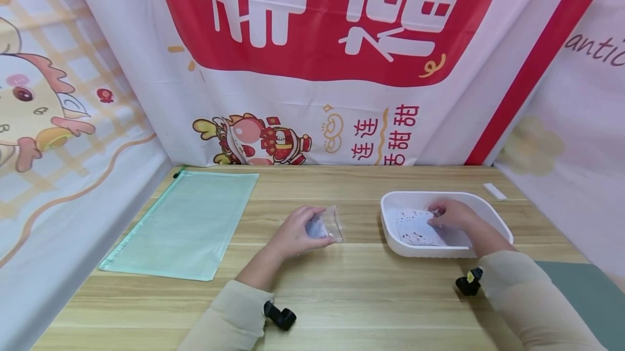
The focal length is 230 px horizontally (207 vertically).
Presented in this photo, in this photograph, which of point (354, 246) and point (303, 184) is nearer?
point (354, 246)

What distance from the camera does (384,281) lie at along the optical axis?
1.475 feet

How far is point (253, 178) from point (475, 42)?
64.8 centimetres

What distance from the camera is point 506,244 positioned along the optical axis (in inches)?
15.49

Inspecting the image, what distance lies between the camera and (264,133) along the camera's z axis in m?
0.692

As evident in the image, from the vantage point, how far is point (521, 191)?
2.144 ft

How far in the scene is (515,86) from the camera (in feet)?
1.925

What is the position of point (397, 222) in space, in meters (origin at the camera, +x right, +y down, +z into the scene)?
(0.194, 0.126, 0.565)

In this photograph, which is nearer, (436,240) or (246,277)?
(246,277)

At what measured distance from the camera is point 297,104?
2.032 ft

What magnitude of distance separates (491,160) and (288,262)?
714 millimetres

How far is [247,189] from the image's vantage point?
0.645 meters

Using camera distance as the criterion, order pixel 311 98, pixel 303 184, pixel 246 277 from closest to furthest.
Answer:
pixel 246 277 < pixel 311 98 < pixel 303 184

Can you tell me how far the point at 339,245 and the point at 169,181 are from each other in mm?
518

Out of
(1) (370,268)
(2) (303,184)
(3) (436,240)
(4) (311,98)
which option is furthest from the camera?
(2) (303,184)

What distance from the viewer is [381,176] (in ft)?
2.299

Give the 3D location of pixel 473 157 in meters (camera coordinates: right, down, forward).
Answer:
(0.493, -0.063, 0.742)

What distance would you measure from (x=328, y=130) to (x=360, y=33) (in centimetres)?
27.0

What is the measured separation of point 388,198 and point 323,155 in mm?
282

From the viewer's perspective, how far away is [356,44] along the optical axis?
1.748ft

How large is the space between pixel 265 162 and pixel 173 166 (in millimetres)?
284

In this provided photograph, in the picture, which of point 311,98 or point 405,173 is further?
point 405,173

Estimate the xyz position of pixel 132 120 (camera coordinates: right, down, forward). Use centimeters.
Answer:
(-47.0, -15.5, 59.8)
